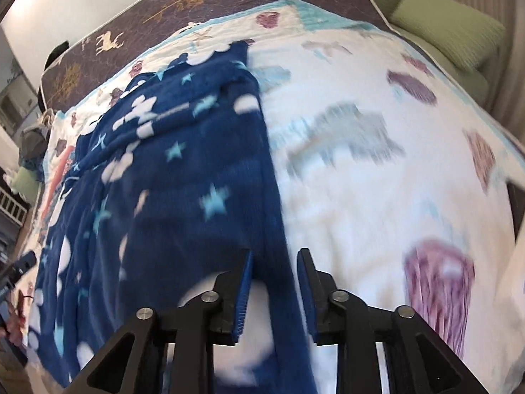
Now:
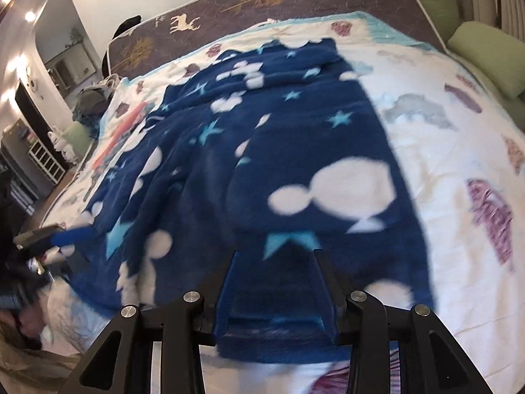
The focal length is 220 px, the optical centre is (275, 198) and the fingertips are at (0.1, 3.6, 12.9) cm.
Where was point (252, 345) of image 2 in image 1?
out of view
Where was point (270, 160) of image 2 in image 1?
[145, 275]
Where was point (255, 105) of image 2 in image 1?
[142, 169]
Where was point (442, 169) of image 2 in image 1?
[369, 252]
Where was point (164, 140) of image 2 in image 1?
[70, 223]
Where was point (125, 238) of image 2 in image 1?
[64, 345]
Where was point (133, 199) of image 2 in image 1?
[58, 302]
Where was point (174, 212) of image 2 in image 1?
[87, 325]
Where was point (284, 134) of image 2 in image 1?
[156, 230]
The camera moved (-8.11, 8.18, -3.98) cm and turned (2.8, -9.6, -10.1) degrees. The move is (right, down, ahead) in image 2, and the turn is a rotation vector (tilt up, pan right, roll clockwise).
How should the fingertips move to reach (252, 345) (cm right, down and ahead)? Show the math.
In image 1: out of view, so can't triangulate
Estimated depth ≈ 11.1 cm
Right of the camera ≈ -1.4 cm
Down from the camera ≈ 8.9 cm
From the fingertips = (right, down, depth) - fingertips = (-1.4, 8.9, 11.1) - (0.1, 3.6, 12.9) = (-1.5, 5.3, -1.8) cm
Between the fingers? no
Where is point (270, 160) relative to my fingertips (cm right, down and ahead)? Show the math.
In image 1: (145, 275)
Lens distortion: too large to triangulate
Estimated depth ≈ 18.9 cm
Right of the camera = (x - centre x) · depth / focal length = (270 - 275) · 18.9 / 220 = -0.4 cm
Down from the camera = (y - centre y) · depth / focal length = (160 - 198) · 18.9 / 220 = -3.3 cm
From the fingertips = (right, down, depth) - fingertips = (-0.4, -3.3, 18.9) - (0.1, 3.6, 12.9) = (-0.5, -6.9, 6.0) cm
Between the fingers? no
